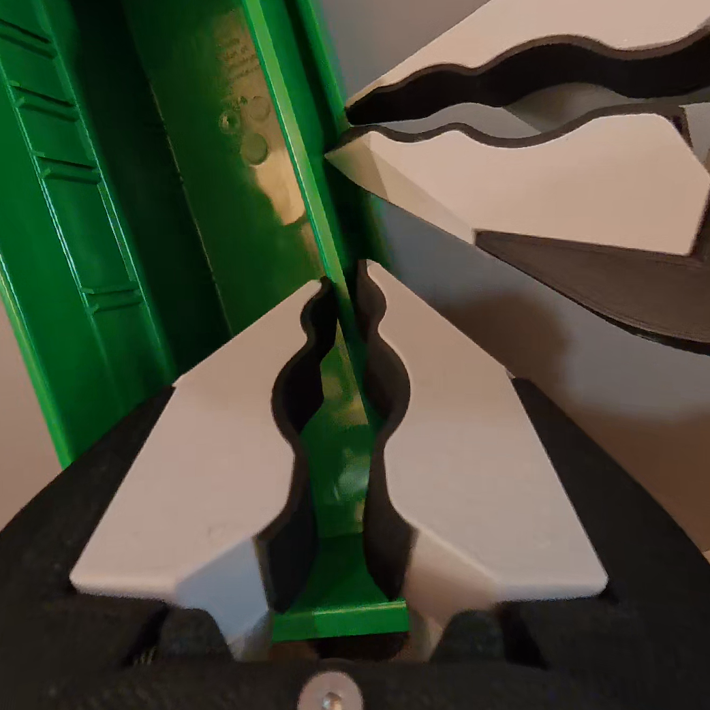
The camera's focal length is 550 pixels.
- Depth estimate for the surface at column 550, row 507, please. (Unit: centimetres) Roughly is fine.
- roughly 8 centimetres
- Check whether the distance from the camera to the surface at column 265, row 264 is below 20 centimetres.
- no
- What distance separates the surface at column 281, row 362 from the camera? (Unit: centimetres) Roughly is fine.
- roughly 10 centimetres
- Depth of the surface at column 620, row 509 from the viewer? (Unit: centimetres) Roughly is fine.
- roughly 8 centimetres
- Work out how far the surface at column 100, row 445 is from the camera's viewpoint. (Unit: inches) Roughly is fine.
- roughly 3 inches
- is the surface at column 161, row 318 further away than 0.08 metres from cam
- yes
